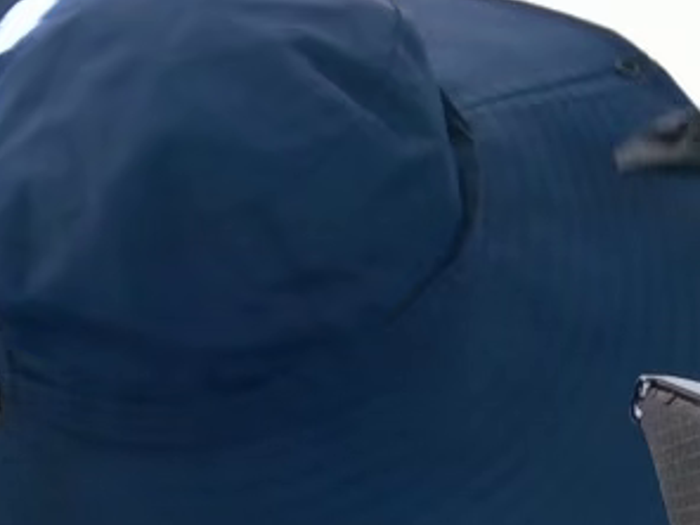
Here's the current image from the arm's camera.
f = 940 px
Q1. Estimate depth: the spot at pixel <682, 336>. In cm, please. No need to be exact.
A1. roughly 22 centimeters

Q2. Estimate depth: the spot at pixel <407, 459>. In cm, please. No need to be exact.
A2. roughly 18 centimeters

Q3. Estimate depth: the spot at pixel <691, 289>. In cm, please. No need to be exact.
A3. roughly 23 centimeters

